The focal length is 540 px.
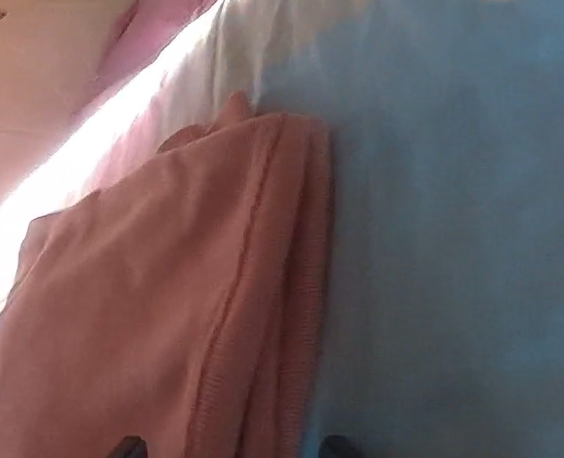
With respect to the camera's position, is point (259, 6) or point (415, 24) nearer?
point (415, 24)

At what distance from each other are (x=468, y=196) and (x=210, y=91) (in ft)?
0.662

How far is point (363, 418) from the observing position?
0.565ft

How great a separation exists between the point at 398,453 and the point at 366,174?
0.359ft

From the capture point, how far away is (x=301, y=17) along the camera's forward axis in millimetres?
302

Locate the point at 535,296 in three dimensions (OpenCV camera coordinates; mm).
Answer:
(74, 17, 150)

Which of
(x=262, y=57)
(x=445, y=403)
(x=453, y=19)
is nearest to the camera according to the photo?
(x=445, y=403)

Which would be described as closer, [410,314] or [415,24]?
[410,314]

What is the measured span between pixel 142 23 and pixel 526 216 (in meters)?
1.811

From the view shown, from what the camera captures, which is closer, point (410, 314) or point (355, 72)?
point (410, 314)

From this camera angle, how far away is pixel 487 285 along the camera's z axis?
0.533 ft

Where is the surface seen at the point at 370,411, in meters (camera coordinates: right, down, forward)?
(0.030, 0.058, 0.172)

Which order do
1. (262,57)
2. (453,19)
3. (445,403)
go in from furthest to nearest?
(262,57) → (453,19) → (445,403)

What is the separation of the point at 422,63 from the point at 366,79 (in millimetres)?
30

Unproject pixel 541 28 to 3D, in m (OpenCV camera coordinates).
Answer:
(0.100, -0.081, 0.188)

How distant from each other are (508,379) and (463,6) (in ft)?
0.528

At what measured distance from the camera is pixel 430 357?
166mm

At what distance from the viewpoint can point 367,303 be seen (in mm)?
192

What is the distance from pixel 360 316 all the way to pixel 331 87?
0.386 ft

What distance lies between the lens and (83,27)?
5.744ft

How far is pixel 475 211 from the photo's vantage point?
0.177 m

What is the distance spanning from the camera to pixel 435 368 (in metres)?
0.163

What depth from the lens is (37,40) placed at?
155.4cm
